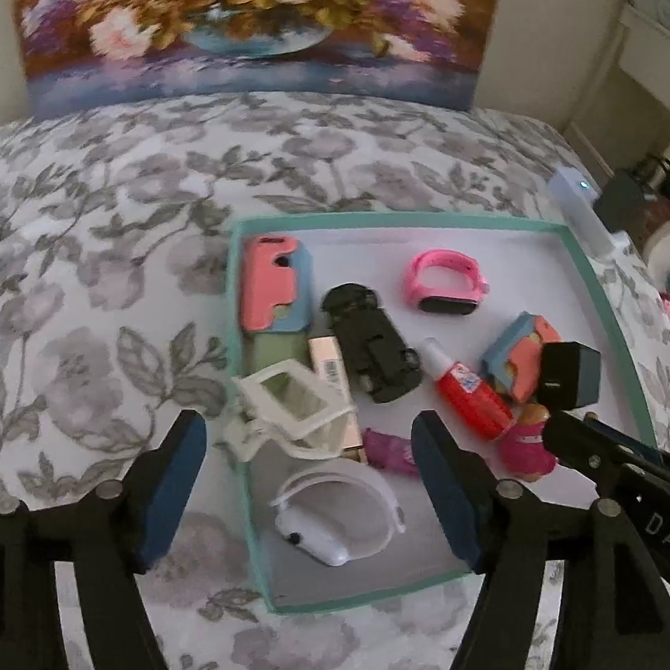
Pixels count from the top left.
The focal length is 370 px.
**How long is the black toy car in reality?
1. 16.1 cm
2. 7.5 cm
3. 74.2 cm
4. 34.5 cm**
2. 7.5 cm

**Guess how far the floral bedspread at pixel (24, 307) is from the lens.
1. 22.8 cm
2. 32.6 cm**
1. 22.8 cm

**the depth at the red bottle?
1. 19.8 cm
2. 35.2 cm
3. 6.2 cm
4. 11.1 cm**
1. 19.8 cm

